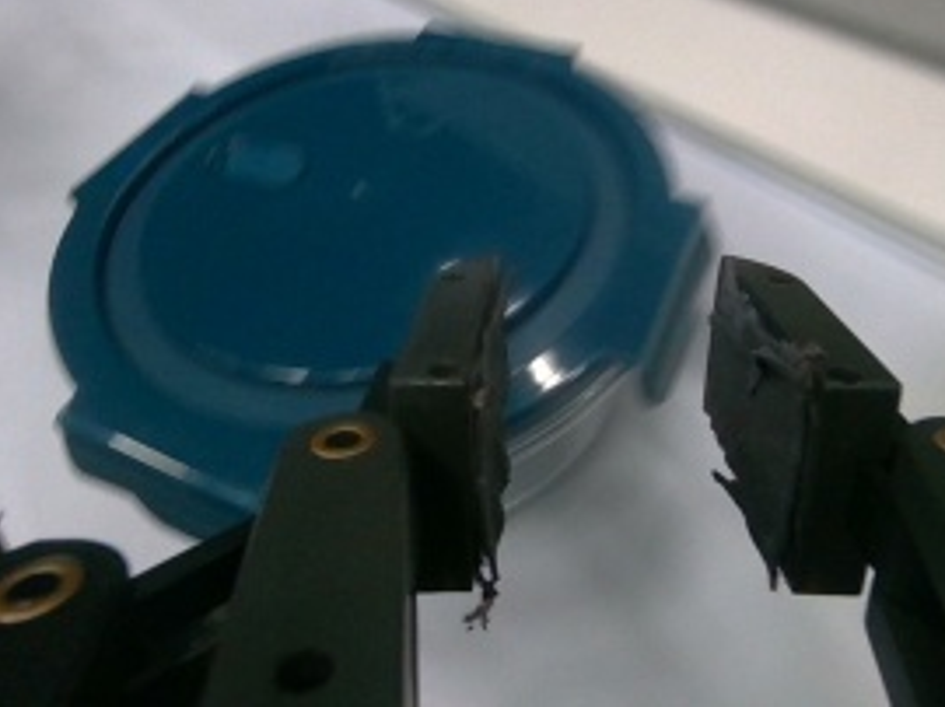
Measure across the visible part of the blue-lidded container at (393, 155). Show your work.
Physical size ≈ 14.6 cm
Edges: (53, 311), (704, 245)
Size in the image = √((704 − 53)² + (311 − 245)²) = 654 px
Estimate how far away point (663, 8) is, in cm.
33.3
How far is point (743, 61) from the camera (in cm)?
30.2
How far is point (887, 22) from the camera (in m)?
0.311
